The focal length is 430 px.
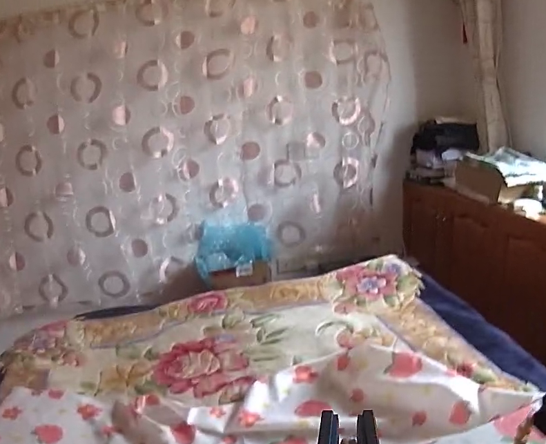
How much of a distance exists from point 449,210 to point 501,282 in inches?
18.67

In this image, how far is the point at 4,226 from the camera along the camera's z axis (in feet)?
5.864

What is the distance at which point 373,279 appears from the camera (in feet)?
4.724

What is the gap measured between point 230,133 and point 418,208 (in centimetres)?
106.2

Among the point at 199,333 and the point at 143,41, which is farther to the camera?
the point at 143,41

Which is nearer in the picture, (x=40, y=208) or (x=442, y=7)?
(x=40, y=208)

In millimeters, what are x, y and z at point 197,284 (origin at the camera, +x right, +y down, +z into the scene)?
(-388, 302, 2122)

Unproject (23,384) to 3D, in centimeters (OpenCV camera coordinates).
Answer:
(-69.7, 38.3, 94.6)

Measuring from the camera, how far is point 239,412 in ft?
2.732

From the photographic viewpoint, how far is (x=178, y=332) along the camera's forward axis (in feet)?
4.116

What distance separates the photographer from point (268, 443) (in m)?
0.760

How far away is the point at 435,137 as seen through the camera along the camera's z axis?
6.848 feet

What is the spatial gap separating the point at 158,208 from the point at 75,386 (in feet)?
3.703

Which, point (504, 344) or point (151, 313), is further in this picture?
point (151, 313)

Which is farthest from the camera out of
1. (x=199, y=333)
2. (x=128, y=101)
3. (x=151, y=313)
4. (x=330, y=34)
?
(x=330, y=34)

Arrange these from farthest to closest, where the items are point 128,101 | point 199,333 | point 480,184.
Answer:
point 128,101 → point 480,184 → point 199,333

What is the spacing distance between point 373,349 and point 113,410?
64.1cm

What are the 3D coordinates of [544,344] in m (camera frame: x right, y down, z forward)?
(1.062, 0.447, 1.372)

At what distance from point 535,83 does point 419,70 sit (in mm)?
648

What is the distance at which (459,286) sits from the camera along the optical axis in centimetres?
190.6

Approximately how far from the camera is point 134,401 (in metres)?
0.878

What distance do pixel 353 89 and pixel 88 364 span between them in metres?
1.736

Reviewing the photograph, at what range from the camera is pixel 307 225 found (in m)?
2.196
